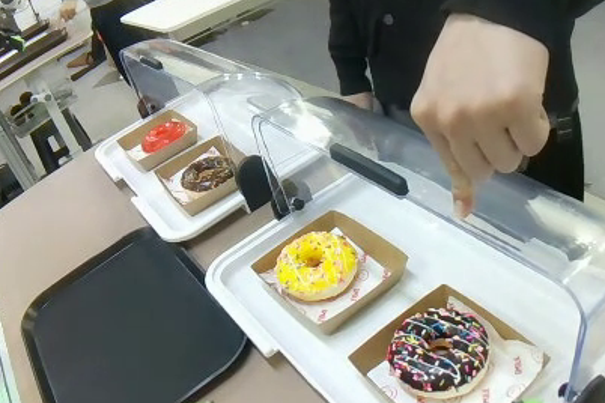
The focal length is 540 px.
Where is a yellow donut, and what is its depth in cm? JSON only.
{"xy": [318, 262], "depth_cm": 62.5}
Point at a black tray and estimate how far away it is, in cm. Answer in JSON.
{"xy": [127, 340], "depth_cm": 63.7}
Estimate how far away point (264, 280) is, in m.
0.63
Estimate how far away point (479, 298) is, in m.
0.56
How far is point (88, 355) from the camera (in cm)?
63.4
